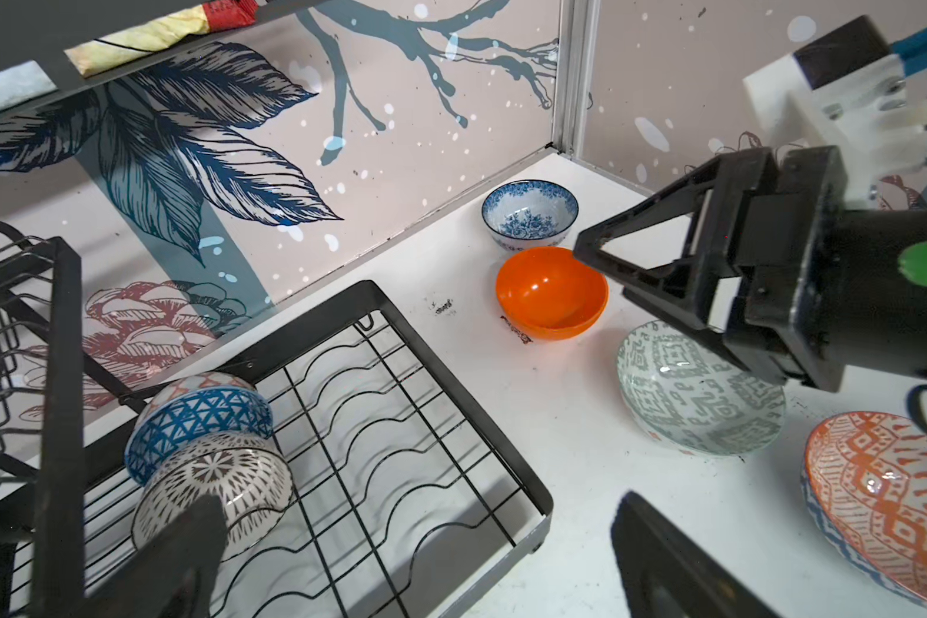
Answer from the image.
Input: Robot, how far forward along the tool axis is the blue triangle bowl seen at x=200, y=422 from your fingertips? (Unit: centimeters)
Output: 18 cm
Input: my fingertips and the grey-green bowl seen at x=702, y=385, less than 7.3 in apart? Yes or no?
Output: no
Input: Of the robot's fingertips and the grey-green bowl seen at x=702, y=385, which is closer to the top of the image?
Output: the grey-green bowl seen at x=702, y=385
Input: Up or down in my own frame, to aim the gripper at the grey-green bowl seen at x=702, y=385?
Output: down
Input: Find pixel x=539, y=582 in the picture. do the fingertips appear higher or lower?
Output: higher
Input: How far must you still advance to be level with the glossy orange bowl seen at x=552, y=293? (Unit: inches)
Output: 13 in
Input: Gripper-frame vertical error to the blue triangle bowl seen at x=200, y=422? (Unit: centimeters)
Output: down by 16 cm
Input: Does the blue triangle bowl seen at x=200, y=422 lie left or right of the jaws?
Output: left
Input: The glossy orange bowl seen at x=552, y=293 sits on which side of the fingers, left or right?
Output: right
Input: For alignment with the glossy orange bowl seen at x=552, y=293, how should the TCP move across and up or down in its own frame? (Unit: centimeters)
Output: right by 16 cm, then down by 12 cm
